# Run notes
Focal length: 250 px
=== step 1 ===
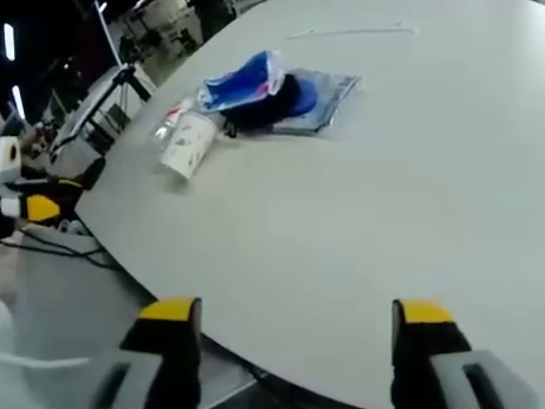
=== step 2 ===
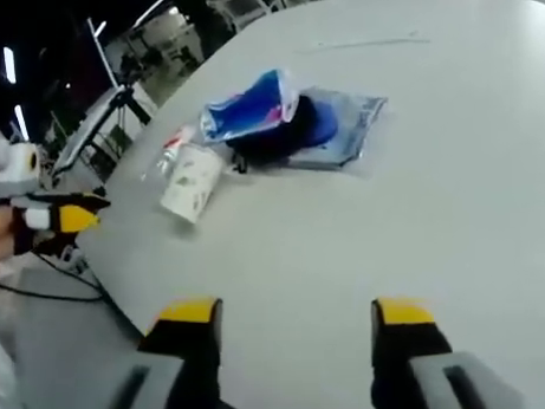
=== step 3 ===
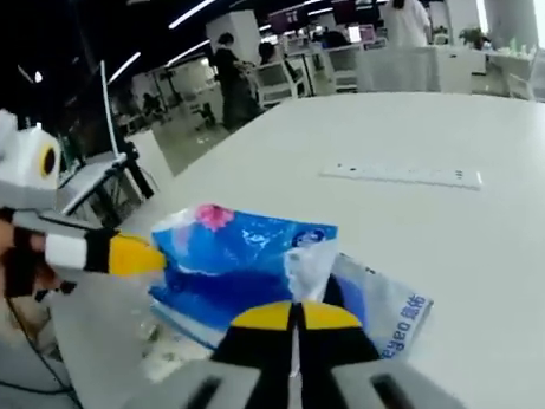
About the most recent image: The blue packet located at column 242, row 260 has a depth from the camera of 0.167 m.
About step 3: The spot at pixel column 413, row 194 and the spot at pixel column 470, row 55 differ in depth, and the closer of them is the spot at pixel column 413, row 194.
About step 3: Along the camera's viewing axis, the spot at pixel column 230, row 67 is 3.172 m out.
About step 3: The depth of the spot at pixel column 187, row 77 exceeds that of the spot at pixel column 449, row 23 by 1.774 m.
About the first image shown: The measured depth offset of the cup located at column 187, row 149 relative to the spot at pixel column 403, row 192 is 0.107 m.
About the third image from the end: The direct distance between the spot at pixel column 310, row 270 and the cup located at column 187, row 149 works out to 0.222 m.
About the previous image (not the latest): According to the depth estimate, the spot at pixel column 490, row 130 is 0.181 m from the camera.
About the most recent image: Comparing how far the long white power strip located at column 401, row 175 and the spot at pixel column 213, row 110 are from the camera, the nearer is the long white power strip located at column 401, row 175.
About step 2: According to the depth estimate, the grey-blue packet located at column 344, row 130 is 0.261 m from the camera.
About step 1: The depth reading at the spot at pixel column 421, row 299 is 0.155 m.
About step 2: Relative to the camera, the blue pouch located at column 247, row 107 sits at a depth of 0.308 m.
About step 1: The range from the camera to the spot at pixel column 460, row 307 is 0.137 m.
